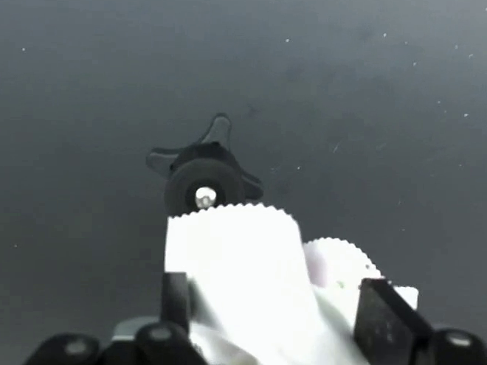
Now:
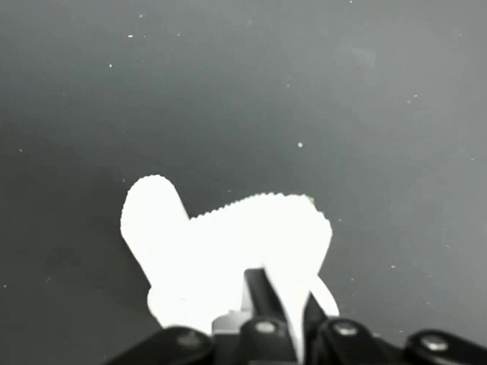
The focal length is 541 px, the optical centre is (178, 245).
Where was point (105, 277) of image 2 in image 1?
[386, 130]
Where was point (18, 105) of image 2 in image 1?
[277, 0]
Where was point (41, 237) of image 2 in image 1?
[322, 113]
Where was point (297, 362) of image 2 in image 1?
on the gripper
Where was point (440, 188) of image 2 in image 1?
out of view
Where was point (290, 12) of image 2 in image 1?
out of view
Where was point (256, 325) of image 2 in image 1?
on the gripper
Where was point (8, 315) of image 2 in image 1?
[308, 192]
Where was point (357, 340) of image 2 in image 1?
on the gripper
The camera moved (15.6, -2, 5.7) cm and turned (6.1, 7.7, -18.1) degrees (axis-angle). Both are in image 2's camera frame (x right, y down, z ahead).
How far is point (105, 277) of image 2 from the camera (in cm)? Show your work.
In image 1: (386, 130)
Lens distortion: small
With the camera's turn undone = (386, 130) rotated by (-6.1, -7.7, 18.1) degrees = (320, 247)
Parallax in x = 320 − 105 = 215 px
Pixels from centre = 320 − 178 = 142 px
Depth = (focal length × move right − pixels from centre × move ahead) / parallax = (541 × 15.6 − 142 × 5.7) / 215 = (8439.6 − 809.4) / 215 = 7630.2 / 215 = 35.5 cm
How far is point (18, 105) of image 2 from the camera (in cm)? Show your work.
In image 1: (277, 0)
Lens distortion: small
With the camera's turn undone = (277, 0) rotated by (-6.1, -7.7, 18.1) degrees = (260, 99)
Parallax in x = 260 − 18 = 242 px
Pixels from centre = 260 − 178 = 82 px
Depth = (focal length × move right − pixels from centre × move ahead) / parallax = (541 × 15.6 − 82 × 5.7) / 242 = (8439.6 − 467.4) / 242 = 7972.2 / 242 = 32.9 cm
